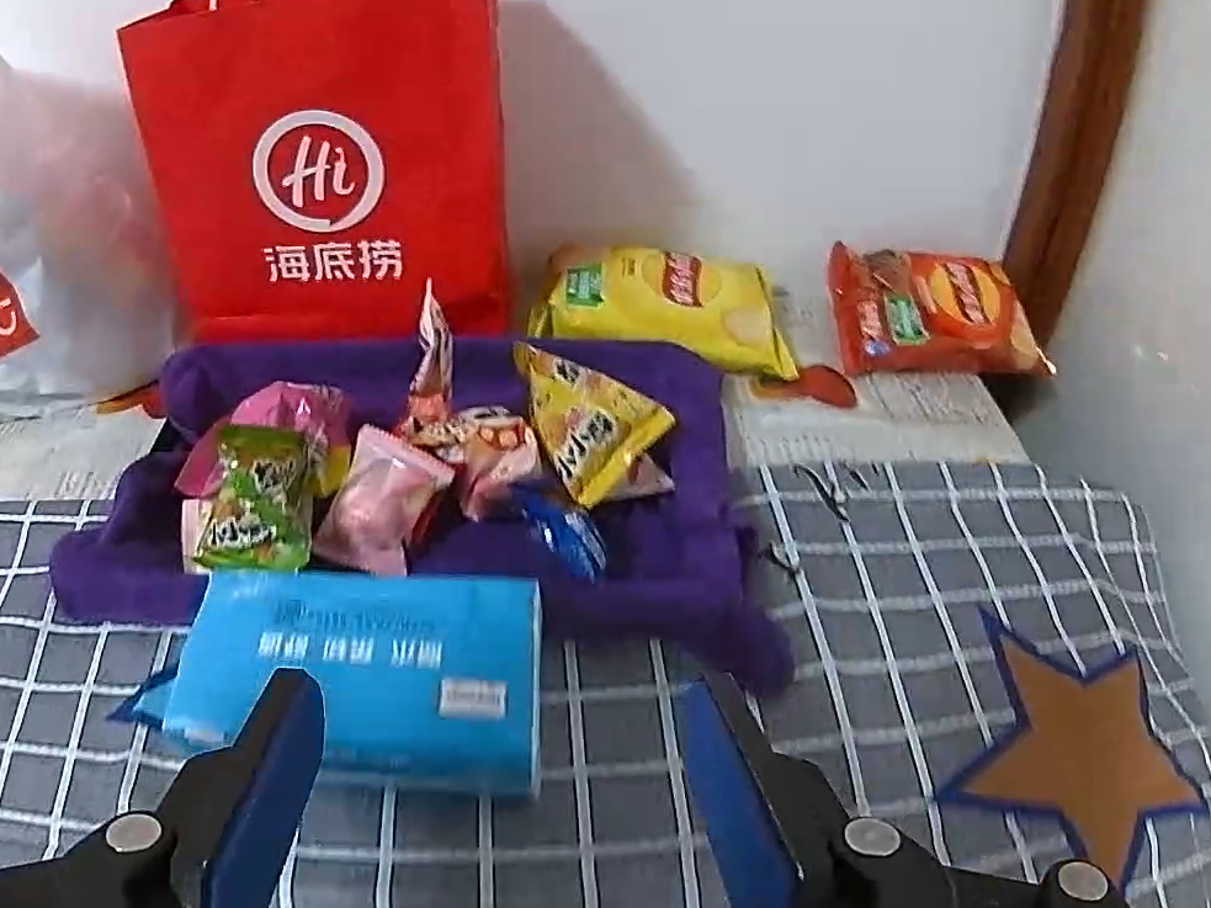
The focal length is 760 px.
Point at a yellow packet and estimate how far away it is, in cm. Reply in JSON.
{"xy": [594, 425], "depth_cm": 39.0}
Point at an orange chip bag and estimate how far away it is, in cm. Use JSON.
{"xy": [908, 313], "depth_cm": 51.2}
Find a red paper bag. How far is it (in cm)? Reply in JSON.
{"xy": [319, 125], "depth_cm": 40.6}
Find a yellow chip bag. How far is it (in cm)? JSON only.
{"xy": [627, 291], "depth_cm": 51.7}
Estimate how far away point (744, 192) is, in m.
0.548
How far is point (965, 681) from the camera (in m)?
0.334
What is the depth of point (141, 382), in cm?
52.9
